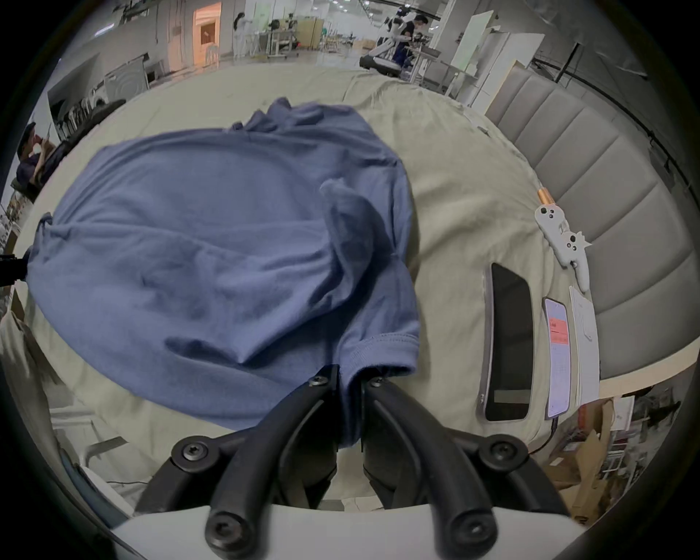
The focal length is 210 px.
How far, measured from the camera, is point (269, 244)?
6.16 inches

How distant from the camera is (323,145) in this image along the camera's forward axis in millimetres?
217

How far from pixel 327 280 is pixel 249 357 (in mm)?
73

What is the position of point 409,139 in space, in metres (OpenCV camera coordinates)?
(0.100, -0.236, 0.285)

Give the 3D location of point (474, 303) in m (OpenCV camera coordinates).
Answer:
(0.118, 0.022, 0.174)

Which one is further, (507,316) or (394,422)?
(507,316)

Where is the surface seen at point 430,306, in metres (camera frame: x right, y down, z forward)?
(0.067, 0.022, 0.163)

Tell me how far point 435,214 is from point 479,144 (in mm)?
377

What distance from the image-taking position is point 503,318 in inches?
6.54

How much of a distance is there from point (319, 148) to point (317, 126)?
6.2 cm

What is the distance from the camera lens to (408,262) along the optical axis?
17.6 centimetres

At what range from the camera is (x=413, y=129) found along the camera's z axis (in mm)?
309

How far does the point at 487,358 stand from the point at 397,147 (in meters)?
0.293

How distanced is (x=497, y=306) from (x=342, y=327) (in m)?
0.154

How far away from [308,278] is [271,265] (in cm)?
3.1

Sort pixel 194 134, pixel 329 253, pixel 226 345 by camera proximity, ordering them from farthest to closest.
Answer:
pixel 194 134 > pixel 329 253 > pixel 226 345

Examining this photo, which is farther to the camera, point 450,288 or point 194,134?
point 194,134

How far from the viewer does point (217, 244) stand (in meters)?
0.149

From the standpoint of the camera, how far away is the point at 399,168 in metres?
0.222

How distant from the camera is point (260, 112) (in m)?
0.227

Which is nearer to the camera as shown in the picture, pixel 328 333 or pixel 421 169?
pixel 328 333

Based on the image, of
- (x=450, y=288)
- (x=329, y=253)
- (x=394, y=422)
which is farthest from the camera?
(x=450, y=288)

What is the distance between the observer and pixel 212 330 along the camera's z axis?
0.121 metres
